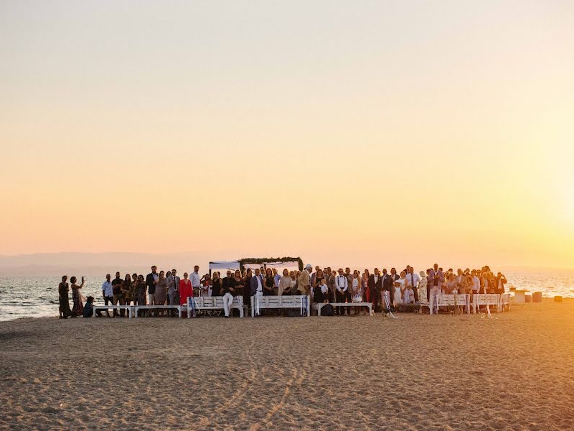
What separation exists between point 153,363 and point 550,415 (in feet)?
22.2

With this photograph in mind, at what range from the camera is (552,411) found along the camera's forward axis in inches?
278

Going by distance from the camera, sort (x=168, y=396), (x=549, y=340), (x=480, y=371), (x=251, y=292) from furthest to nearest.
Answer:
(x=251, y=292)
(x=549, y=340)
(x=480, y=371)
(x=168, y=396)

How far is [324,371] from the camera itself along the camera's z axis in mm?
9840

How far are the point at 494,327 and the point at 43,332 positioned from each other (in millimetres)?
12840

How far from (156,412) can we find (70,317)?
18.4m

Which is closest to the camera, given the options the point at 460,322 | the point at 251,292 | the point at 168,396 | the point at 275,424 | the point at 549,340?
the point at 275,424

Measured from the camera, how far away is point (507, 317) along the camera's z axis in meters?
20.3

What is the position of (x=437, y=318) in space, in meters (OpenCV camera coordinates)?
(5.01, 3.43, 20.09)

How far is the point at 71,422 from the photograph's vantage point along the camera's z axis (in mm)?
6965

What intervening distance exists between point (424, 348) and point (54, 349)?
26.0 ft

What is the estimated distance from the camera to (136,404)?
7.81 metres

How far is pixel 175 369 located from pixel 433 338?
259 inches

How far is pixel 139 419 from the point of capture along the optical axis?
7072mm

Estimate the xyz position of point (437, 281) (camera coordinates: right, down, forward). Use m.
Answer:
(5.49, 2.40, 22.02)

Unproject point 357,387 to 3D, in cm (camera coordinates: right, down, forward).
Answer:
(100, 244, 858)

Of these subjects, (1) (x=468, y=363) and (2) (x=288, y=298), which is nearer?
(1) (x=468, y=363)

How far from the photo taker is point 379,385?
8667mm

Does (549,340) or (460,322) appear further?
(460,322)

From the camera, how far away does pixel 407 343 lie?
524 inches

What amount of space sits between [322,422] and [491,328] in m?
11.0

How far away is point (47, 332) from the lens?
57.8 ft

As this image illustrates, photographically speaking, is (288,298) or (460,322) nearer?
(460,322)
